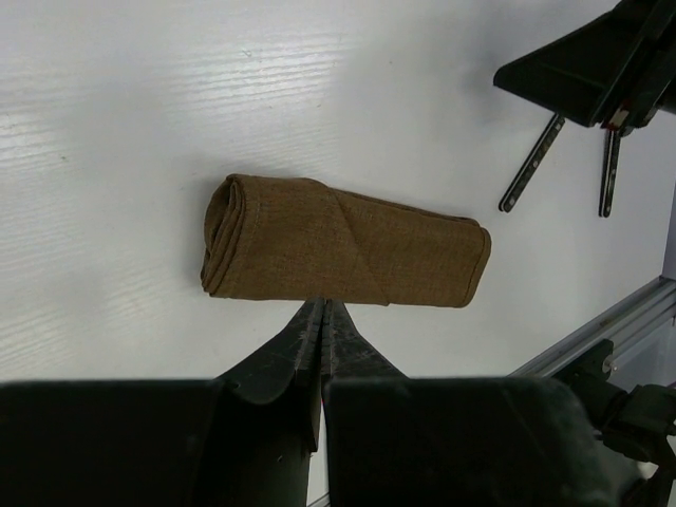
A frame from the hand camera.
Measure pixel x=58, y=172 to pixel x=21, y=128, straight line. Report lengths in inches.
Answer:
1.0 in
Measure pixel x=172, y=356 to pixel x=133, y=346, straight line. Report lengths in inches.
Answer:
1.0 in
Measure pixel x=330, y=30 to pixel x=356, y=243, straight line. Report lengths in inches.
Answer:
5.7 in
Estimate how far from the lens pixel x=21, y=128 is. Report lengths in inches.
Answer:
8.1 in
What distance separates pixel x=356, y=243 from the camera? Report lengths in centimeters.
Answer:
30.2 cm
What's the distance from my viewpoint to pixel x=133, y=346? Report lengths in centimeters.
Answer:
26.2 cm
